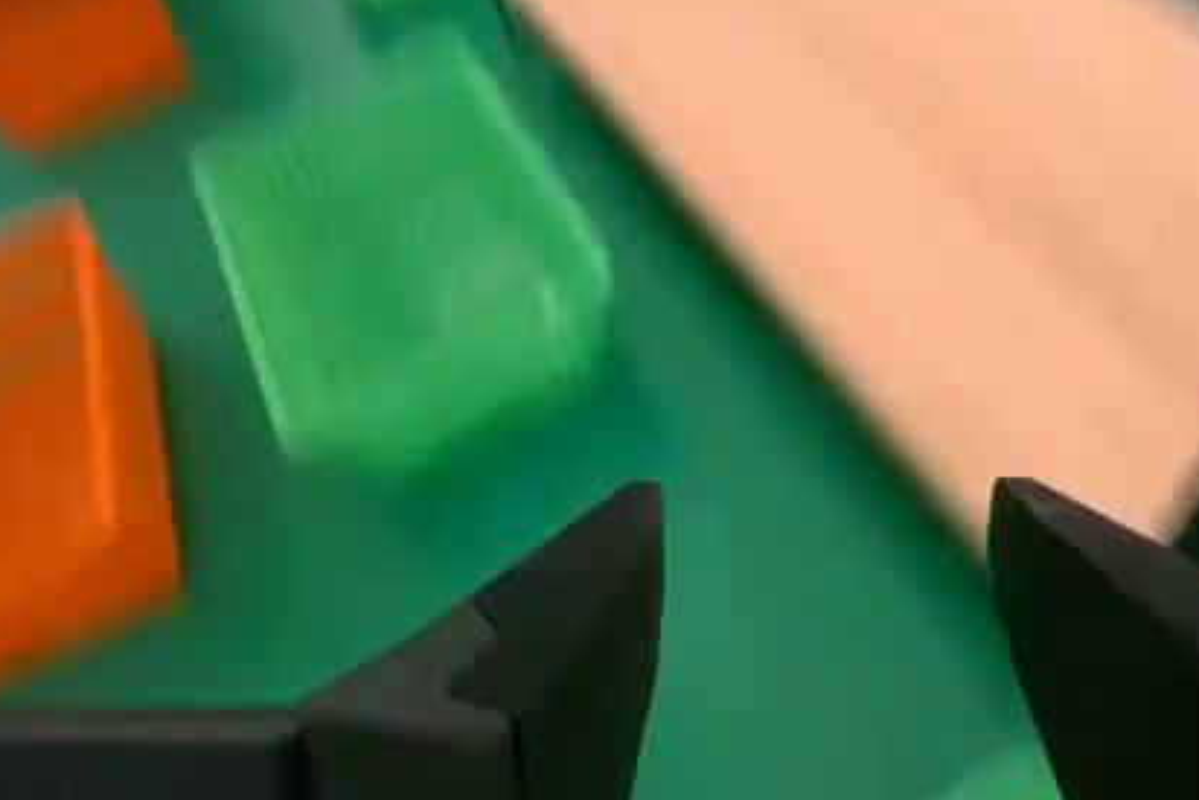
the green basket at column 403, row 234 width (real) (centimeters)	11
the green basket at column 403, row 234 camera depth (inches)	15
